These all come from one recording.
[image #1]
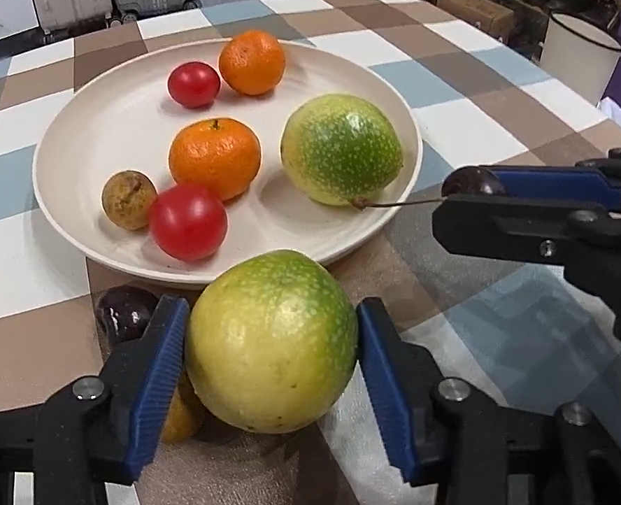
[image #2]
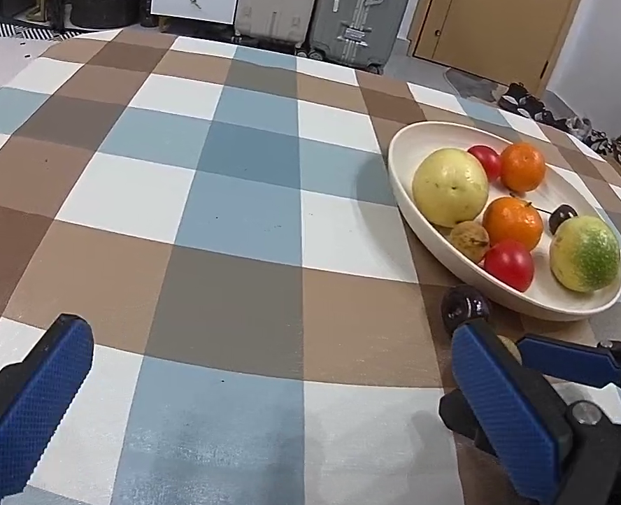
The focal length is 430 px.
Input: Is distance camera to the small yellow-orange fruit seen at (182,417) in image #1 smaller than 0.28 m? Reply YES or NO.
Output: YES
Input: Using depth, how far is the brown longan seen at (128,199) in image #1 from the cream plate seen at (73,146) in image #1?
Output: The straight-line distance between the brown longan seen at (128,199) in image #1 and the cream plate seen at (73,146) in image #1 is 0.085 m.
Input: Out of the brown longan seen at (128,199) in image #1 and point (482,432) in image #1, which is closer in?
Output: Between the brown longan seen at (128,199) in image #1 and point (482,432) in image #1, the one more in the foreground is point (482,432) in image #1.
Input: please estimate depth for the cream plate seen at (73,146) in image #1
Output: The camera sees the cream plate seen at (73,146) in image #1 at a depth of 0.239 m.
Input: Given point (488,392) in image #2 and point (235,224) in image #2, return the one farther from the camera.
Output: Of point (488,392) in image #2 and point (235,224) in image #2, the more remote from the camera is point (235,224) in image #2.
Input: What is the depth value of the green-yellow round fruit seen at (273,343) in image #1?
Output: From the lens, the green-yellow round fruit seen at (273,343) in image #1 is about 0.110 m away.
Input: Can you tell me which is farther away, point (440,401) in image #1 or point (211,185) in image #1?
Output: Of point (440,401) in image #1 and point (211,185) in image #1, the more remote from the camera is point (211,185) in image #1.
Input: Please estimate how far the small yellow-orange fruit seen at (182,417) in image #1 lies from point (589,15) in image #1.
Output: The actual distance between the small yellow-orange fruit seen at (182,417) in image #1 and point (589,15) in image #1 is close to 1.807 m.
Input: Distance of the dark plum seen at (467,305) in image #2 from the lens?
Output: The scene depth at the dark plum seen at (467,305) in image #2 is 0.234 m.
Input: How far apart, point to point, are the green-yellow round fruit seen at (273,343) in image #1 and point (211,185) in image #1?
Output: Straight-line distance, the green-yellow round fruit seen at (273,343) in image #1 to point (211,185) in image #1: 0.126 m.
